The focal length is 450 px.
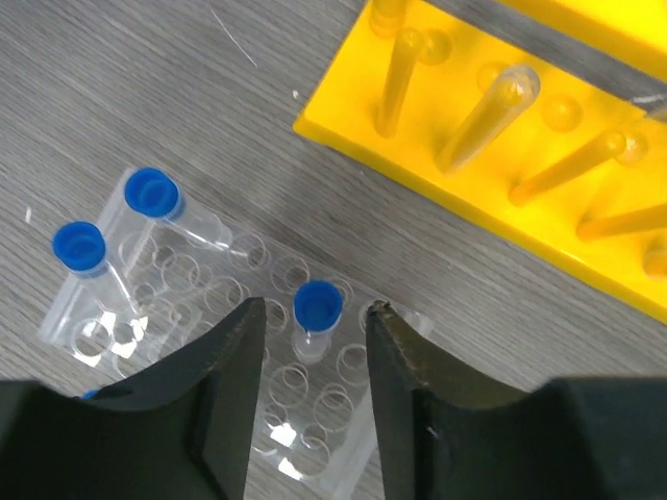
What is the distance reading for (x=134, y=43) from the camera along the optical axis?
0.709 feet

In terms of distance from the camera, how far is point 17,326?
0.20 m

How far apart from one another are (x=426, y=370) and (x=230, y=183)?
5.84 inches

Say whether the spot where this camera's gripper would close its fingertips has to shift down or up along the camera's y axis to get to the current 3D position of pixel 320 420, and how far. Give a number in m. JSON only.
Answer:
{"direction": "down", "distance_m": 0.054}

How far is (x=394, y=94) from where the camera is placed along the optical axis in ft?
0.52

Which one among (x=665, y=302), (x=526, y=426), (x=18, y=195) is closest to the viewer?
(x=526, y=426)

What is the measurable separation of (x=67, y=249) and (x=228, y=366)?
0.07m

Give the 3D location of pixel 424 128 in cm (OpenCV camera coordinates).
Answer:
(3.9, -5.2, 19.6)

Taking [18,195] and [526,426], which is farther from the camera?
[18,195]

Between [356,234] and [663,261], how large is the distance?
0.12 metres

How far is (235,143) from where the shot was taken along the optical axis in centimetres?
21.1

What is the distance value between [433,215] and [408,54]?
0.285 feet

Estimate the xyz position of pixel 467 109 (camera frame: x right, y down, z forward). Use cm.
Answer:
(5.8, -6.0, 19.6)

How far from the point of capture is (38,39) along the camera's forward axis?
0.22 m

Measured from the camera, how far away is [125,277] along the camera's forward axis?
0.658 ft

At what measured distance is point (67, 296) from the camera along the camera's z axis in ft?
0.66

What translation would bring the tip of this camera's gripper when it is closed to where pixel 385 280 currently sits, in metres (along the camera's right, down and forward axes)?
(0.030, -0.006, 0.055)

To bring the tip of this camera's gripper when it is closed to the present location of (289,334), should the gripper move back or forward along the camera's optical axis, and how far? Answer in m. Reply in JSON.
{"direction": "forward", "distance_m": 0.050}

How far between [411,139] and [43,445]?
0.18m

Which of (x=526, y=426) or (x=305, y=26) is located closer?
(x=526, y=426)

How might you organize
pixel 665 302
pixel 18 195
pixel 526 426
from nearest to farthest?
pixel 526 426
pixel 665 302
pixel 18 195

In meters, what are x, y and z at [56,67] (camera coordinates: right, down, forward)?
(-0.135, -0.089, 0.215)

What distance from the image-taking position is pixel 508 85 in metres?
0.12

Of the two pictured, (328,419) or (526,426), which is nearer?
(526,426)

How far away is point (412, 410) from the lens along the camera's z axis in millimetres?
73

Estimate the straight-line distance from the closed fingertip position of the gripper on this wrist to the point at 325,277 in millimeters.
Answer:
54

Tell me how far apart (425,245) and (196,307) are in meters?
0.11
